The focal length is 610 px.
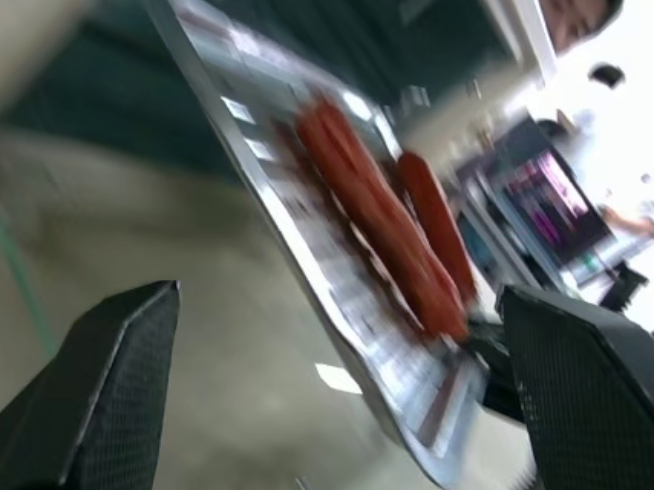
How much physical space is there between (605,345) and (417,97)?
0.362 m

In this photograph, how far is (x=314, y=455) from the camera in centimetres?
27.3

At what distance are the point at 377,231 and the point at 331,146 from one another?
1.46 inches

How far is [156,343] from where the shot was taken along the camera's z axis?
0.089 m

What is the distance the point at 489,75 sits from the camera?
0.419m

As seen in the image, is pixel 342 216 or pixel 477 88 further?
pixel 477 88

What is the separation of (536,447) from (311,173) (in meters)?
0.154

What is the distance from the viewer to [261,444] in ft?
0.820

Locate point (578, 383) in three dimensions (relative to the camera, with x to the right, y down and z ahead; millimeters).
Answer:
(32, 18, 78)

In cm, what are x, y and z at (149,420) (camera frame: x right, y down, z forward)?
(-2.5, 2.5, 8.3)

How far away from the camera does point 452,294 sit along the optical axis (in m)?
0.236

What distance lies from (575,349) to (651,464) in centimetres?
1.9

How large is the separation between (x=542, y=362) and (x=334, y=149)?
0.510ft

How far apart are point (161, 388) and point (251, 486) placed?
0.159 meters

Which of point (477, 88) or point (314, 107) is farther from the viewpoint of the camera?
point (477, 88)

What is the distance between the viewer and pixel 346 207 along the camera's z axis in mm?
232

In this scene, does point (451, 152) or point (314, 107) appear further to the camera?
point (451, 152)

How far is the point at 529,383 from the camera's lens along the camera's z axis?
9.3cm

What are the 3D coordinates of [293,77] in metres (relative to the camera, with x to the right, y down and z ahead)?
(-0.015, -0.074, 0.268)

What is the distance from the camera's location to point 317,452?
27.6cm

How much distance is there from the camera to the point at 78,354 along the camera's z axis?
7.1 cm
